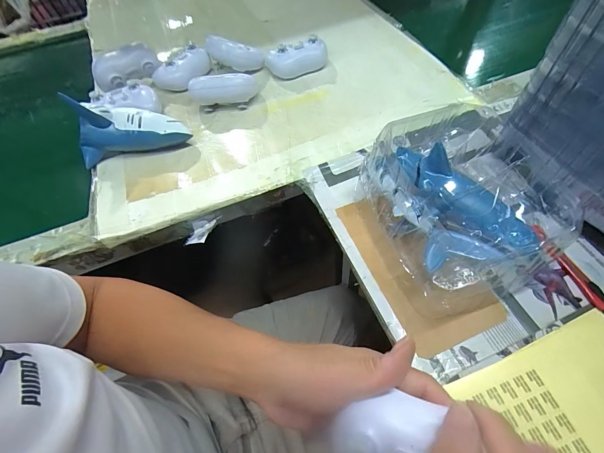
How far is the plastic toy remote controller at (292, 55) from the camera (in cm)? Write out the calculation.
Opposite edges: (266, 67), (326, 47)
True span ≈ 11.6 cm
Span in the image = √((326 - 266)² + (67 - 47)²) = 63 px
Focal length ≈ 310 px
Depth = focal length · true span / span in the image = 310 · 11.6 / 63 = 57.1 cm
